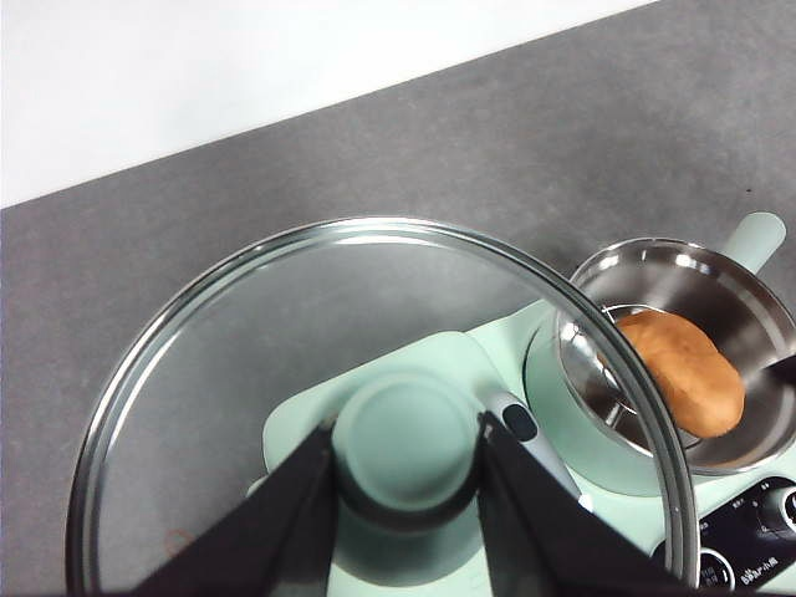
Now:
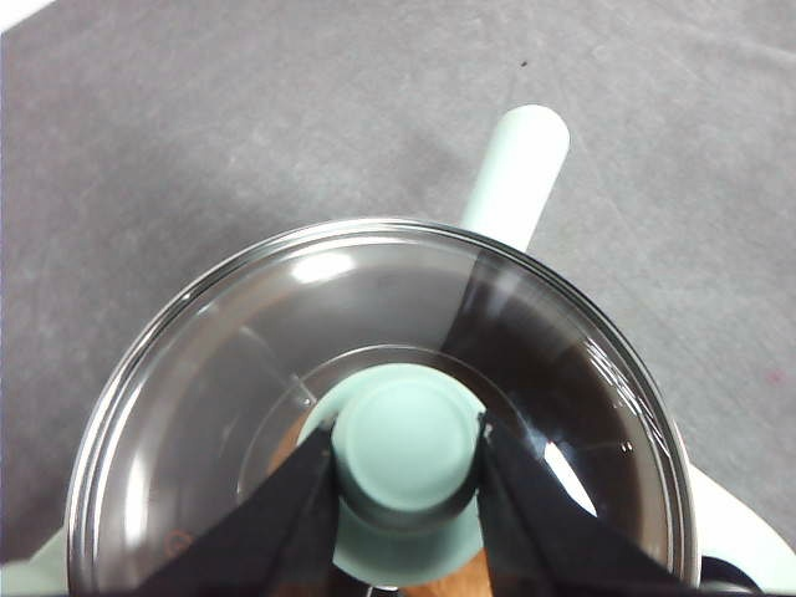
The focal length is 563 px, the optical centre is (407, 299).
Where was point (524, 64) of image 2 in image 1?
[749, 190]
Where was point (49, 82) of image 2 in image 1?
[453, 109]
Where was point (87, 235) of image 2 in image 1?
[460, 202]
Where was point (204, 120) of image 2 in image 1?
[538, 159]
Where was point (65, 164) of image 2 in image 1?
[455, 159]
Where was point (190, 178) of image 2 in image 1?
[523, 190]
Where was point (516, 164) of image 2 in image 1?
[756, 239]
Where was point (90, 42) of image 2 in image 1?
[481, 93]
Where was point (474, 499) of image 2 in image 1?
moved
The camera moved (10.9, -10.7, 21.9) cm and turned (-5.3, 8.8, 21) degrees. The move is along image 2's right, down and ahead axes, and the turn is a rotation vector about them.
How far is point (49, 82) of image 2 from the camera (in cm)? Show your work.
In image 1: (453, 109)
Lens distortion: small
Without the rotation = (453, 109) rotated by (5.3, -8.8, -21) degrees = (284, 60)
Disparity in x = 284 - 49 = 235 px
Pixels from centre = 284 - 407 = -123 px
Depth = (focal length * move right - pixels from centre * move ahead) / disparity = (563 * 10.9 - (-123) * 21.9) / 235 = (6136.7 - (-2693.7)) / 235 = 8830.4 / 235 = 37.6 cm
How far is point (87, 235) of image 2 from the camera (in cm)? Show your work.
In image 1: (460, 202)
Lens distortion: small
Without the rotation = (460, 202) rotated by (5.3, -8.8, -21) degrees = (327, 151)
Disparity in x = 327 - 87 = 240 px
Pixels from centre = 327 - 407 = -80 px
Depth = (focal length * move right - pixels from centre * move ahead) / disparity = (563 * 10.9 - (-80) * 21.9) / 240 = (6136.7 - (-1752)) / 240 = 7888.7 / 240 = 32.9 cm
